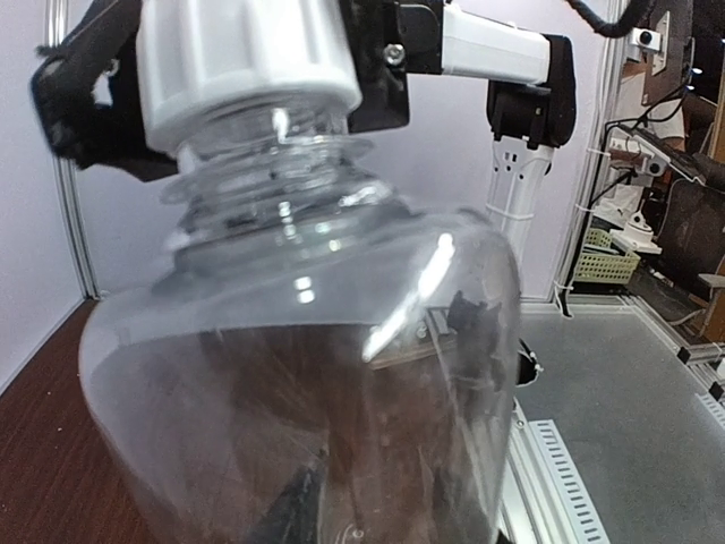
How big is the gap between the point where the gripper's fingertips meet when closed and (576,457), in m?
0.438

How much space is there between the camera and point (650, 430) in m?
0.434

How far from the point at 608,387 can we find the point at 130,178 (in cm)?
90.9

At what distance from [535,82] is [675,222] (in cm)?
208.1

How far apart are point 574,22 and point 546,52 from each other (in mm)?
351

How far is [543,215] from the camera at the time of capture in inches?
26.29

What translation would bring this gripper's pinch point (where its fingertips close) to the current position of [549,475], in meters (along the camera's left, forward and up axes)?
(-0.211, 0.290, -0.176)

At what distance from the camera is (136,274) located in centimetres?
68.5

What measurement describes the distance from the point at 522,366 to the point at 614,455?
20.4 centimetres

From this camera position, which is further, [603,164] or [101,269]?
[101,269]

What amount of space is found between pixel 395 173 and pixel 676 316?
60.50 inches

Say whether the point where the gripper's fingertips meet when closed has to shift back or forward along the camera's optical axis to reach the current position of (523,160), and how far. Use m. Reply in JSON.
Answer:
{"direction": "forward", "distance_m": 0.294}

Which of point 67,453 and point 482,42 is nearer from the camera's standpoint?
point 482,42

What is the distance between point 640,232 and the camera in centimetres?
108.2

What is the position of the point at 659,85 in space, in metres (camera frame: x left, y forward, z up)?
(-0.525, 0.495, 0.362)

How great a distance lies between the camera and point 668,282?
1.641 meters

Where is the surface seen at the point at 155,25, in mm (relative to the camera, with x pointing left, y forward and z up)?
(45, 58, 54)

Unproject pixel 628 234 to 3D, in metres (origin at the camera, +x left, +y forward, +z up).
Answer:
(-0.881, 1.105, 0.172)

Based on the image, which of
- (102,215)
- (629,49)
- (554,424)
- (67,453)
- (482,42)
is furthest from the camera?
(102,215)

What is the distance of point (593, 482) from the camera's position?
36.9cm

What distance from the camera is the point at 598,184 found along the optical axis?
2.049 feet

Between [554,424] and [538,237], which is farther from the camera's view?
[538,237]

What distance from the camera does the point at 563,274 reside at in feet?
2.359

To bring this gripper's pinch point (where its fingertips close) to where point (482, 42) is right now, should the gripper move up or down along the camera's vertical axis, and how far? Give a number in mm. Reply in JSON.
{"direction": "up", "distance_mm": 246}

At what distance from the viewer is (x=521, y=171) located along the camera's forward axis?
39.4 centimetres

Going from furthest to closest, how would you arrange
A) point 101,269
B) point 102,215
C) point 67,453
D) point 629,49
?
point 101,269 > point 102,215 > point 629,49 > point 67,453

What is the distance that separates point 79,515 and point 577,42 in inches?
38.86
